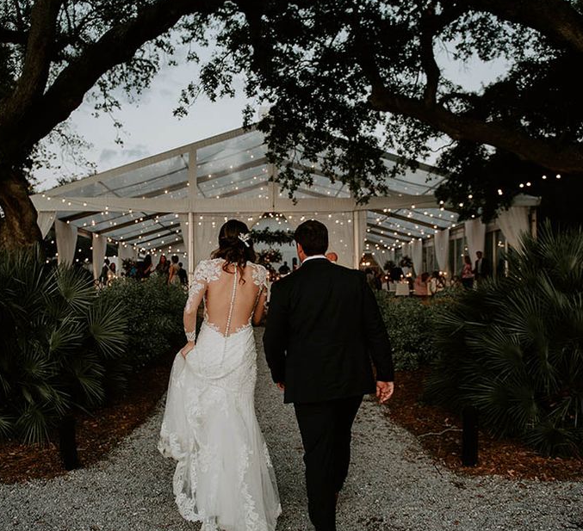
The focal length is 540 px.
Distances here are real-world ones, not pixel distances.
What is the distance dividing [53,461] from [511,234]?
15252 millimetres

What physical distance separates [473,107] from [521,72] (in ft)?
3.86

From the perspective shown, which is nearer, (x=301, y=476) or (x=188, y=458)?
(x=188, y=458)

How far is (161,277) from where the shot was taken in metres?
12.9

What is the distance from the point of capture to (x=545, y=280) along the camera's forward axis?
200 inches

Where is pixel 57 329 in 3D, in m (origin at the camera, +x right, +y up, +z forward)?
(-2.42, -0.66, 5.48)

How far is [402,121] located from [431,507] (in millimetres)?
11576

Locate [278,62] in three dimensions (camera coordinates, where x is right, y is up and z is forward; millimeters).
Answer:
(-278, 4326, 11478)

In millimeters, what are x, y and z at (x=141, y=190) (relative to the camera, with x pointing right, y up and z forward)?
(-4953, 2474, 17633)

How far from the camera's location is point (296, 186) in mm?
15458

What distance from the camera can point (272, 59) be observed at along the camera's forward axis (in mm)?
11311

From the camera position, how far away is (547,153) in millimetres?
9593

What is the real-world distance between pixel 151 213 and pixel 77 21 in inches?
417

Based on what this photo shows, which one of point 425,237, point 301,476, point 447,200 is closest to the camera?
point 301,476

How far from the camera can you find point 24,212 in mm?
8055

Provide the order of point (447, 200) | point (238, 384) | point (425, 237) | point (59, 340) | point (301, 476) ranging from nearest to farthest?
point (238, 384)
point (301, 476)
point (59, 340)
point (447, 200)
point (425, 237)

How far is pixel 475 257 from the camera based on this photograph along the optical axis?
19187 millimetres

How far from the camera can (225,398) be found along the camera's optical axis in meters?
3.43

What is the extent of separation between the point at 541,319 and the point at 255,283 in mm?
2754

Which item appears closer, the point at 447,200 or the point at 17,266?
the point at 17,266

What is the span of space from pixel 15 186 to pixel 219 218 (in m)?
10.3

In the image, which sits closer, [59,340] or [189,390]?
[189,390]

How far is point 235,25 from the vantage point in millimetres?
11095
